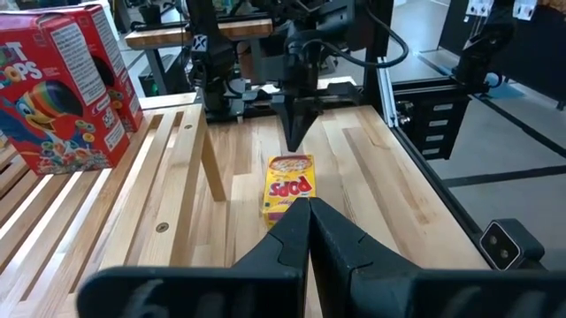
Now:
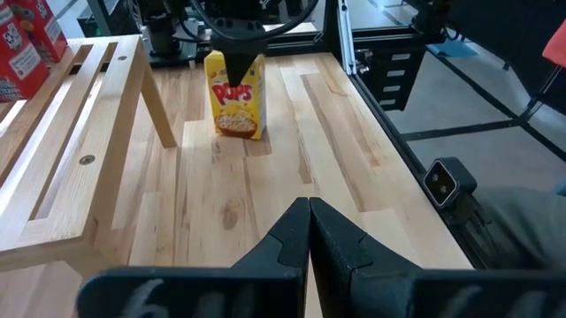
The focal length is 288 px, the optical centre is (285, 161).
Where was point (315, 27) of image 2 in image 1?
[355, 82]
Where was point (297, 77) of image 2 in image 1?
[339, 131]
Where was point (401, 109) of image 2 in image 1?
[446, 157]
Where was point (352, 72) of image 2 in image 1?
[394, 125]
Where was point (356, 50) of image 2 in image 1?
[397, 102]
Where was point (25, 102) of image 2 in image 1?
[110, 170]
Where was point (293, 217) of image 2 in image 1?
on the gripper
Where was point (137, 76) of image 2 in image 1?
[199, 141]
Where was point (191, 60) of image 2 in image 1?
[239, 116]
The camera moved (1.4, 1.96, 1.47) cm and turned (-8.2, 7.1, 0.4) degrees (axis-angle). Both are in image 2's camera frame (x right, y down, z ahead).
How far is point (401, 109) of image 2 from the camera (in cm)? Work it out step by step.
Match in image 1: (446, 157)
Lens distortion: small
Corrected for the turn = (446, 157) rotated by (8.2, -7.1, -0.4) degrees = (403, 116)
Parallax in y = 116 − 109 = 7 px, too small to triangulate
Depth ≈ 78.6 cm
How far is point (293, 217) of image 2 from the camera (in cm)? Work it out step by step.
Match in image 1: it moves with the camera, so can't triangulate
Depth ≈ 8.5 cm
